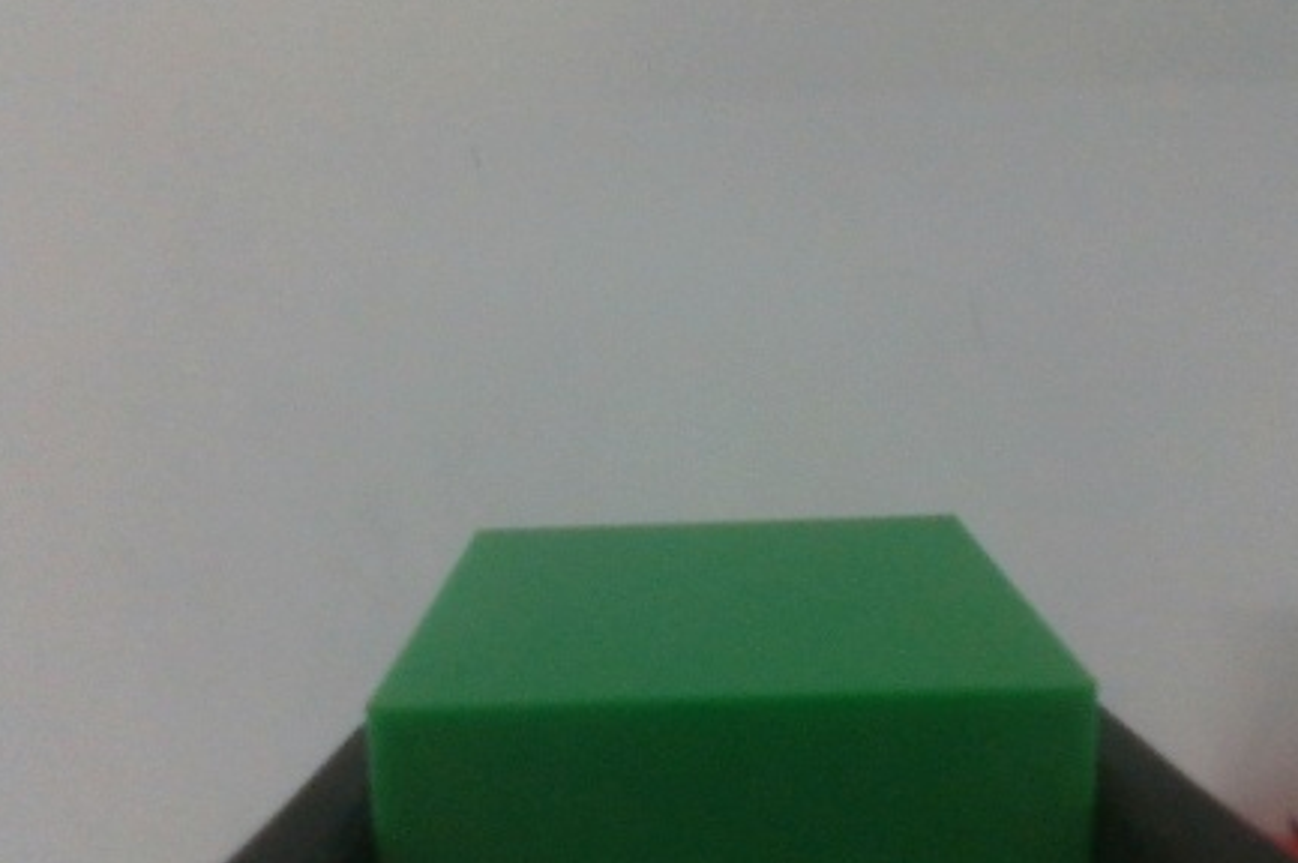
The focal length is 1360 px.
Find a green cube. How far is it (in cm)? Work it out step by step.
Position in the image: (735, 729)
Opposite edges: (373, 764), (1092, 764)
Size in the image = 1092 − 373 = 719 px
Actual size ≈ 5.3 cm
Depth = focal length × actual size / size in the image = 1360 × 5.3 / 719 = 10.0 cm
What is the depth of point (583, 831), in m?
0.102
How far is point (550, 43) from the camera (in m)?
0.262
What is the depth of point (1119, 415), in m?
0.266
